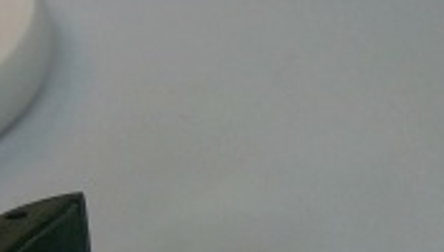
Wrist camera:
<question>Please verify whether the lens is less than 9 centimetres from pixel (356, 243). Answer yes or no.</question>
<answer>no</answer>
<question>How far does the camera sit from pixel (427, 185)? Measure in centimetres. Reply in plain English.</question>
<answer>Pixel (427, 185) appears at a camera distance of 20.2 centimetres.</answer>
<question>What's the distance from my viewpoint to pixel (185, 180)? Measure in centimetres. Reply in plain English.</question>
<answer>The range from the camera to pixel (185, 180) is 19.6 centimetres.</answer>
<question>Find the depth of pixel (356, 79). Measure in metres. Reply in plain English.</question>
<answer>Pixel (356, 79) appears at a camera distance of 0.241 metres.</answer>
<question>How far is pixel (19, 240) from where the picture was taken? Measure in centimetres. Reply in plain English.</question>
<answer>Relative to the camera, pixel (19, 240) sits at a depth of 7.7 centimetres.</answer>
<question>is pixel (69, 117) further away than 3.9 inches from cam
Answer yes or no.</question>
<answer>yes</answer>
